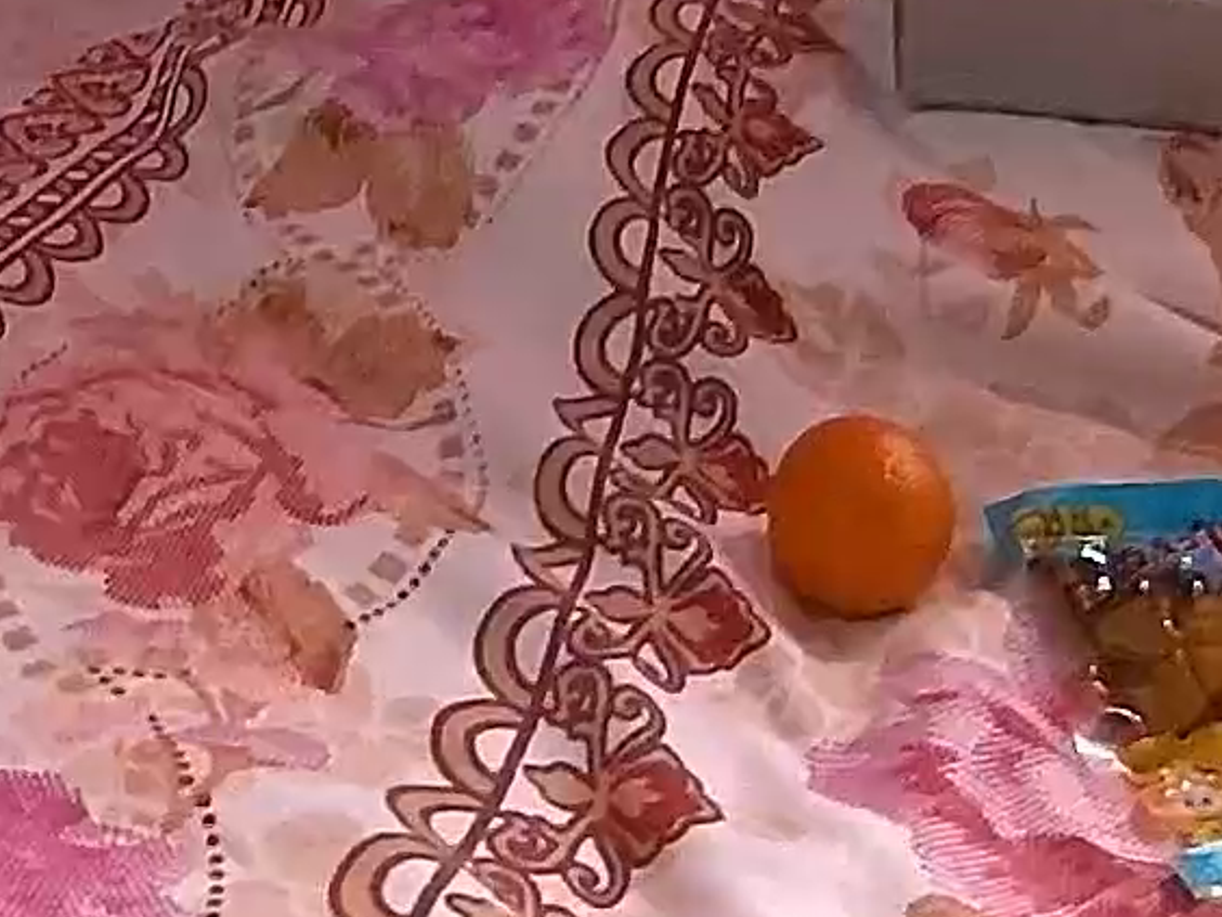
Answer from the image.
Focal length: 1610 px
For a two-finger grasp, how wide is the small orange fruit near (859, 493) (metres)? 0.034
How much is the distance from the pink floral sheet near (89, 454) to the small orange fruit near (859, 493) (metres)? 0.149
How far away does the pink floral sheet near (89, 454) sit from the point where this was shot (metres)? 0.315
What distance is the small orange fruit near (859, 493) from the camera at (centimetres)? 28.3
